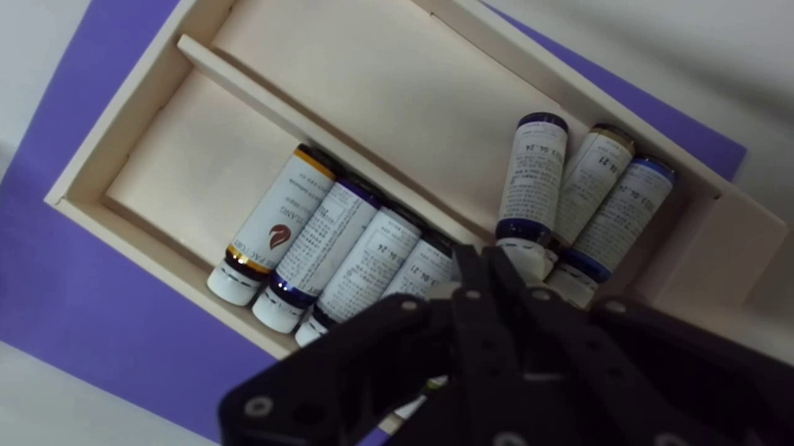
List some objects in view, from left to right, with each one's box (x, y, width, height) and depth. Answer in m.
purple paper sheet: [0, 0, 744, 440], 0.224 m
wooden tray: [46, 0, 741, 358], 0.227 m
small labeled bottle: [207, 144, 134, 161], 0.203 m
small labeled bottle: [252, 173, 132, 160], 0.205 m
small labeled bottle: [295, 203, 131, 143], 0.206 m
small labeled bottle: [382, 229, 74, 70], 0.208 m
small labeled bottle: [495, 112, 73, 169], 0.194 m
small labeled bottle: [546, 156, 131, 151], 0.211 m
small labeled bottle: [550, 124, 85, 129], 0.210 m

